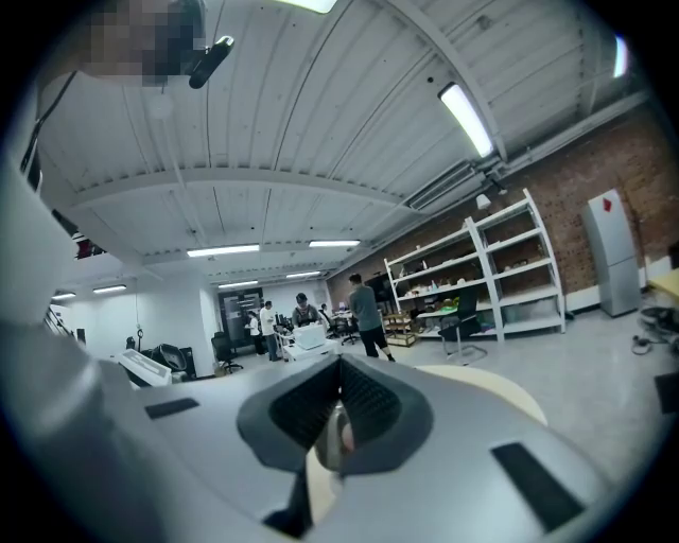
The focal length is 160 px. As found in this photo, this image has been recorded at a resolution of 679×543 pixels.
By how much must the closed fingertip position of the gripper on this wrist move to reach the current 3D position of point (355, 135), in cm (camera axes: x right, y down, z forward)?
(16.3, -150.9, 125.7)

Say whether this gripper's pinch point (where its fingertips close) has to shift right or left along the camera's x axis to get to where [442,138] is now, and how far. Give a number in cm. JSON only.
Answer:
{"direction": "right", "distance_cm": 129.0}

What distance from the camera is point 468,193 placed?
232.0 centimetres

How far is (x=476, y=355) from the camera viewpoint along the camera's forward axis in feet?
5.404

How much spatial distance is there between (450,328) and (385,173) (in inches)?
93.67

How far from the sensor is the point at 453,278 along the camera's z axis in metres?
2.749

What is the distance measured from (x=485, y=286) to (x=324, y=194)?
10.273 feet

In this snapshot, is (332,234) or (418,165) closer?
(418,165)

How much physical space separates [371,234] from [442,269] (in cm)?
199.8

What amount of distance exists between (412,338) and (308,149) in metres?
3.621

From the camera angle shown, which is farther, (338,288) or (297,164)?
(338,288)

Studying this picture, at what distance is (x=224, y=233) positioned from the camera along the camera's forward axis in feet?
7.997

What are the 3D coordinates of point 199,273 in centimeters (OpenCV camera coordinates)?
(-372.6, -1.9, 341.7)

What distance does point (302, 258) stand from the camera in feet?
15.362

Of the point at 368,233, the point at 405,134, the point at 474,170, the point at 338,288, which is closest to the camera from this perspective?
the point at 405,134

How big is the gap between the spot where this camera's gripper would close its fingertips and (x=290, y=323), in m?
3.640

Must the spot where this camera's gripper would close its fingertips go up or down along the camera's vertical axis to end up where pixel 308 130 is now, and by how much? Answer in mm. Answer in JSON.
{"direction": "up", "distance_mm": 1424}

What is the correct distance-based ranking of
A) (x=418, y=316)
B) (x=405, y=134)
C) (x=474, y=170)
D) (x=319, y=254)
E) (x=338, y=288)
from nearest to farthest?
(x=405, y=134), (x=474, y=170), (x=418, y=316), (x=319, y=254), (x=338, y=288)

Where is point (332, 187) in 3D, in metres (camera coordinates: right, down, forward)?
(-0.111, -1.138, 1.943)

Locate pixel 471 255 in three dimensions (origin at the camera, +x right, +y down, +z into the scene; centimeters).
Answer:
(202.7, -29.2, 207.1)

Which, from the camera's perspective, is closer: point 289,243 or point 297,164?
point 297,164

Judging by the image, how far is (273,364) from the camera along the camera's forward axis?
3.618 metres

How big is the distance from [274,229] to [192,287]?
2676 millimetres

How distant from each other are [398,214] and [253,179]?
2.875 m

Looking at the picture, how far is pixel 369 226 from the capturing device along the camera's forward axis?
3689 millimetres

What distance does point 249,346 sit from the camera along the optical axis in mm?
5438

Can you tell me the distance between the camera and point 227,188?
1.563 metres
